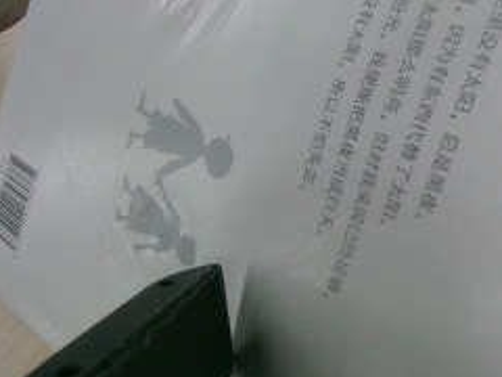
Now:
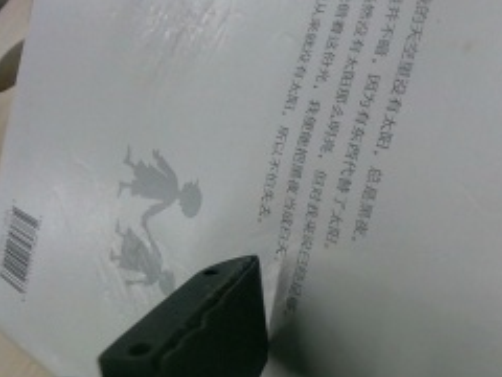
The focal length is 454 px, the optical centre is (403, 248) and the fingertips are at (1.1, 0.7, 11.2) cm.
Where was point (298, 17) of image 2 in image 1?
out of view
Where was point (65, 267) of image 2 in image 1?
[64, 224]
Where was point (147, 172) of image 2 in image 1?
[164, 123]
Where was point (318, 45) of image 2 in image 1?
out of view
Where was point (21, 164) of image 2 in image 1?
[22, 108]
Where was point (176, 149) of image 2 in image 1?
[204, 99]
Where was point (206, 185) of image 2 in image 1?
[238, 142]
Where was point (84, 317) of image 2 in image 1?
[79, 279]
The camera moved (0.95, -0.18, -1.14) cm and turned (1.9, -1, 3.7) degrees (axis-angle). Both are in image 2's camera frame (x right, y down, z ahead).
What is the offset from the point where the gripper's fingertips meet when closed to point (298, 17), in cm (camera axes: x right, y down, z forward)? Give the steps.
Match in image 1: out of view, so can't triangulate
Depth ≈ 11.0 cm
Right of the camera = (x - centre x) × depth / focal length = (298 - 403) × 11.0 / 454 = -2.5 cm
Down from the camera = (y - centre y) × depth / focal length = (17 - 248) × 11.0 / 454 = -5.6 cm
From the fingertips = (right, down, depth) - fingertips = (-2.5, -5.6, 11.0) - (1.1, 0.7, 11.2) = (-3.6, -6.3, -0.2) cm
Is that point where the fingertips would close? no
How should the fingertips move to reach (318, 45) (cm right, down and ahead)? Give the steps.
Match in image 1: out of view, so can't triangulate
Depth ≈ 10.6 cm
Right of the camera = (x - centre x) × depth / focal length = (318 - 403) × 10.6 / 454 = -2.0 cm
Down from the camera = (y - centre y) × depth / focal length = (45 - 248) × 10.6 / 454 = -4.7 cm
From the fingertips = (right, down, depth) - fingertips = (-2.0, -4.7, 10.6) - (1.1, 0.7, 11.2) = (-3.1, -5.4, -0.6) cm
Is that point where the fingertips would close? no
